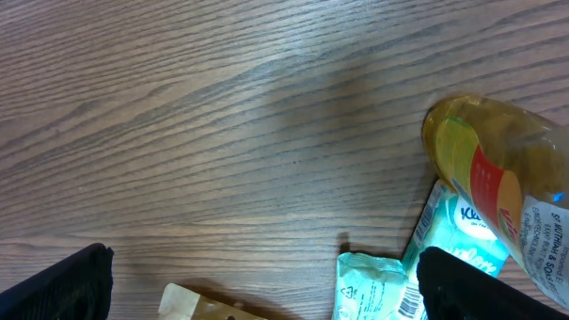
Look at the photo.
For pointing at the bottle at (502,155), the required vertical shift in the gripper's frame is up.
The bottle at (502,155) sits 9.5 cm from the gripper's fingertips.
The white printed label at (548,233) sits 8.2 cm from the gripper's fingertips.
